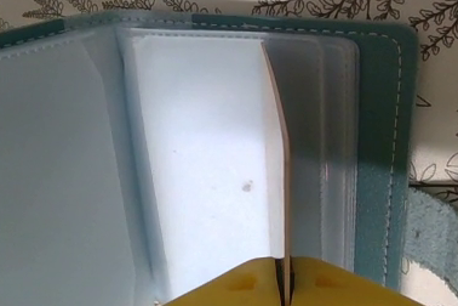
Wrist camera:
Query: Which gripper-frame move puts the fingers right at the tan-yellow credit card seen at (x=280, y=163) (meters)? No need to be exact.
Result: 0.00 m to the left, 0.01 m up and 0.04 m forward from the fingertips.
Query: Which gripper-frame move puts the fingers right at the pale-blue inner pockets seen at (x=57, y=175) (meters)? No need to be exact.
Result: 0.06 m to the left, 0.00 m up and 0.03 m forward from the fingertips.
